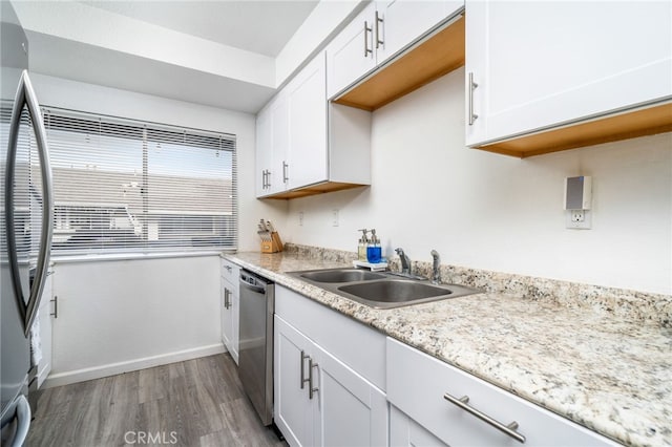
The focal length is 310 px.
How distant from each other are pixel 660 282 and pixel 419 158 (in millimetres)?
1033

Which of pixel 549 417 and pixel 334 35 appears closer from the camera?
pixel 549 417

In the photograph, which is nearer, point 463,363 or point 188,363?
point 463,363

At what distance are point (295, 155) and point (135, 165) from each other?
1446mm

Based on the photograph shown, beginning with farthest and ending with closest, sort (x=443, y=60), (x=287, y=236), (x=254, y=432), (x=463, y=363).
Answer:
(x=287, y=236) > (x=254, y=432) > (x=443, y=60) > (x=463, y=363)

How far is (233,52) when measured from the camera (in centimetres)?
233

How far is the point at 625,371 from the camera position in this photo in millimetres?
576

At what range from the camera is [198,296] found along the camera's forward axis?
2.77 metres

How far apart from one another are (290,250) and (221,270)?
657 mm

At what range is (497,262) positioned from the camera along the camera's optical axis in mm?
1262

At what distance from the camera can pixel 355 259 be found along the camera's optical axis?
2.03 metres

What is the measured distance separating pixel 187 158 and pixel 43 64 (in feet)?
3.51

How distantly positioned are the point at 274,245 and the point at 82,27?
1.97 metres

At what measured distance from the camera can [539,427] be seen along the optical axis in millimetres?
520

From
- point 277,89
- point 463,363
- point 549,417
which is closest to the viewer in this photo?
point 549,417

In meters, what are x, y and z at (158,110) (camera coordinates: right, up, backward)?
(-1.53, 0.97, -2.65)

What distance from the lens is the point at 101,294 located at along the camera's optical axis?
242 centimetres

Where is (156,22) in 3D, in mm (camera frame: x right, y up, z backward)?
(-1187, 1334, -2047)

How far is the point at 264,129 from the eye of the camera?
2816mm

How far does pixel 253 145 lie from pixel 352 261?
5.67ft

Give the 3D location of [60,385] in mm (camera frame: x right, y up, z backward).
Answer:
(-2004, -1180, -2244)

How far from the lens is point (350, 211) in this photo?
7.13 feet

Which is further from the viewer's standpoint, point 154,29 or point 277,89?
point 277,89
